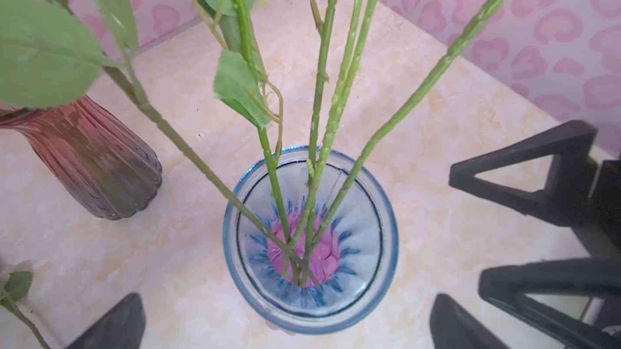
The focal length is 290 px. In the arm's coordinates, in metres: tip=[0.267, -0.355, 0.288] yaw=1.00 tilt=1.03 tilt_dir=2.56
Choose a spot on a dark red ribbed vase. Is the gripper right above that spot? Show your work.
Dark red ribbed vase: at (94, 162)
Spot straight below the gripper: (280, 323)
Offset right in the image: about -0.192 m
Offset up in the image: about 0.143 m
Image right, in the arm's axes = (cos(yaw), sin(yaw)) = (cos(1.00), sin(1.00)) = (0.540, 0.841)
Image up, in the arm's axes = (-sin(yaw), cos(yaw)) = (-0.841, 0.540)
Move = offset right * image right + offset up * image up = -0.192 * (0.540, 0.841) + 0.143 * (-0.841, 0.540) = (-0.224, -0.084) m
Goal = tip + move = (0.267, -0.355) + (-0.224, -0.084) = (0.043, -0.439) m
Length of the move = sqrt((-0.224)^2 + (-0.084)^2) = 0.239 m
Lined up (within 0.02 m)? 0.239 >= 0.02, so no
